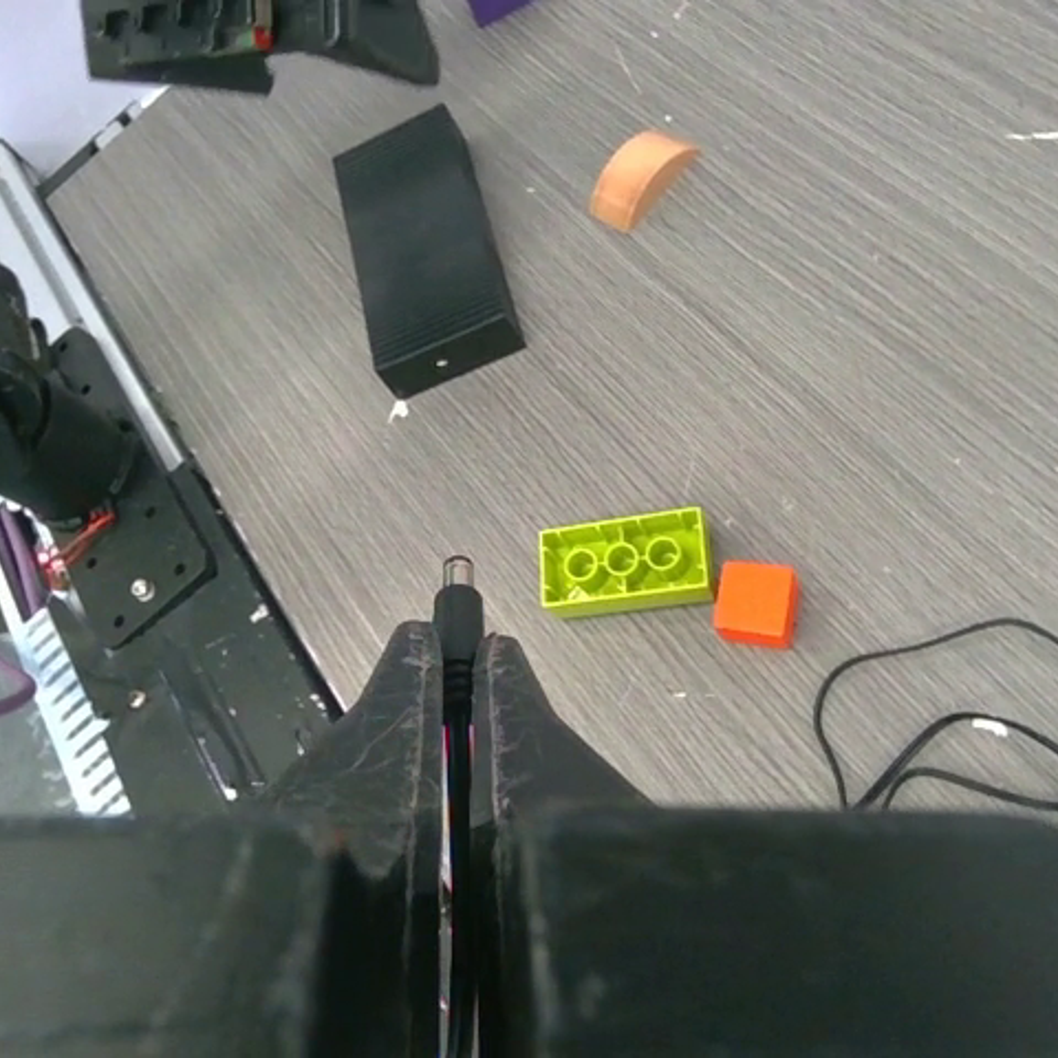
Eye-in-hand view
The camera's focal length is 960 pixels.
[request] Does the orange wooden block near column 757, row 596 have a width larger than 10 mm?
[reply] yes
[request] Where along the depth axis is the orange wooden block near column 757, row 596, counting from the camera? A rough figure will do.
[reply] 34 cm
